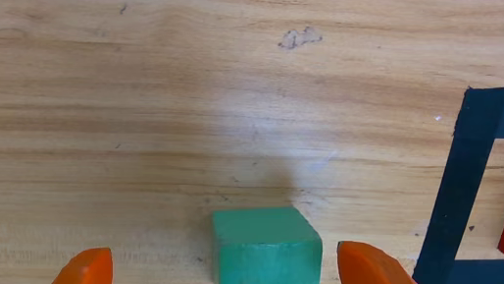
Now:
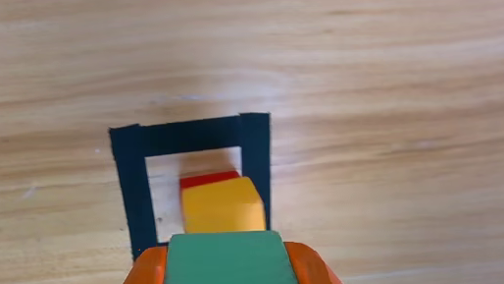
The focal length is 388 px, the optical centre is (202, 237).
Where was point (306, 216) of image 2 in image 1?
out of view
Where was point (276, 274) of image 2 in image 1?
moved
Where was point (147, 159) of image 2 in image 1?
[497, 142]
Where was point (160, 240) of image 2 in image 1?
[457, 256]
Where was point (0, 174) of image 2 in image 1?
[292, 130]
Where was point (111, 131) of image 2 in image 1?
[468, 92]
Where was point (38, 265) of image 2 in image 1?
hidden
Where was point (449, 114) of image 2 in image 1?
out of view
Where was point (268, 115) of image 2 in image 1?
out of view
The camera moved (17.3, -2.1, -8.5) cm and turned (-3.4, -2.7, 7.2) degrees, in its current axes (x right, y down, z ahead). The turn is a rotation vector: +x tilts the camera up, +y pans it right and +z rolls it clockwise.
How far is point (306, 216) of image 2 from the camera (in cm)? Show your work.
Match in image 1: out of view, so can't triangulate
Estimated depth ≈ 27.7 cm
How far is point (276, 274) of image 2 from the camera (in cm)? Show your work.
Match in image 1: it moved, so can't triangulate
Estimated depth ≈ 12.0 cm
